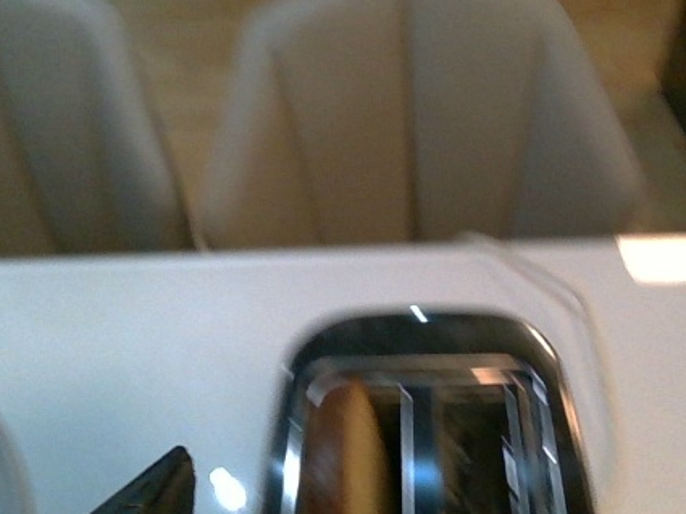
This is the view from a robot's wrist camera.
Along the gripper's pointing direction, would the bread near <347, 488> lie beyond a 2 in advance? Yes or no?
yes
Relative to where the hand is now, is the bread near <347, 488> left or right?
left
